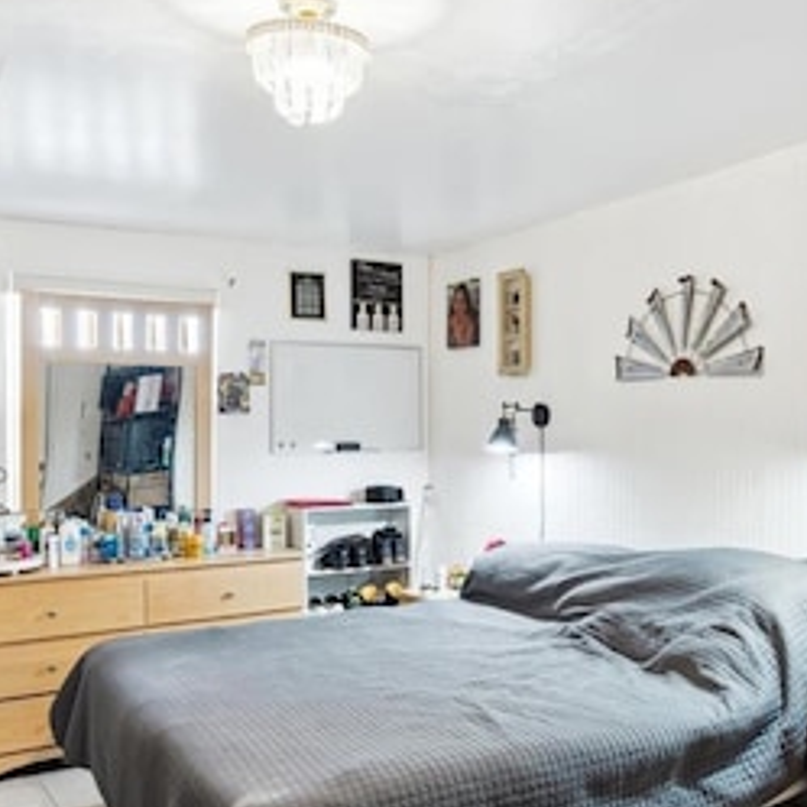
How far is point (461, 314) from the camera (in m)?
5.156
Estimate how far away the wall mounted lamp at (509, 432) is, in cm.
452.7
